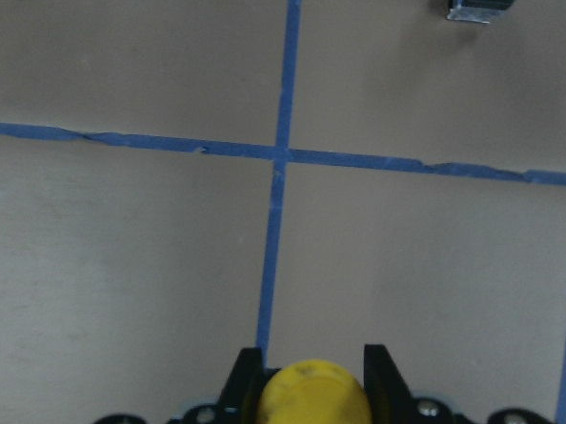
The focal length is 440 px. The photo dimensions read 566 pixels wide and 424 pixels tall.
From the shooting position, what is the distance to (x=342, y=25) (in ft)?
1.068

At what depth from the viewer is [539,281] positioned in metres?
0.339

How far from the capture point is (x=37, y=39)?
31.9 cm

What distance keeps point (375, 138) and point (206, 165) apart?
0.127 m

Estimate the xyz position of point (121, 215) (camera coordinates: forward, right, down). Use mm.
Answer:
(328, -120, 3)

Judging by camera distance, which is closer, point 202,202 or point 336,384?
point 336,384

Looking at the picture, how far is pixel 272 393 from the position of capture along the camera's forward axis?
0.136m

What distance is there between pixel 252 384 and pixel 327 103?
240mm

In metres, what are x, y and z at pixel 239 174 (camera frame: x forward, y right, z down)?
(0.329, -0.032, -0.028)

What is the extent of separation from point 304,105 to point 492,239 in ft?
0.570

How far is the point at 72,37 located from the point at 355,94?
8.29 inches

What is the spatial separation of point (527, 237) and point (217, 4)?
0.948ft

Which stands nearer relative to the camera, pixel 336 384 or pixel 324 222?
pixel 336 384

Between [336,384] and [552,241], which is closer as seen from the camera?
[336,384]

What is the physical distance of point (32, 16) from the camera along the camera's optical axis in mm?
318

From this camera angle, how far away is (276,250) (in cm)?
33.2

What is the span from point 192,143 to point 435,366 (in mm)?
249

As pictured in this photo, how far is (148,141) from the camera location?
1.068 feet

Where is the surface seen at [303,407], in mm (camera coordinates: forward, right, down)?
(132, 6, 58)

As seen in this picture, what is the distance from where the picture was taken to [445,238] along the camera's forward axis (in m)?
0.336

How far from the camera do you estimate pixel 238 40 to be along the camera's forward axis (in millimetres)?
324
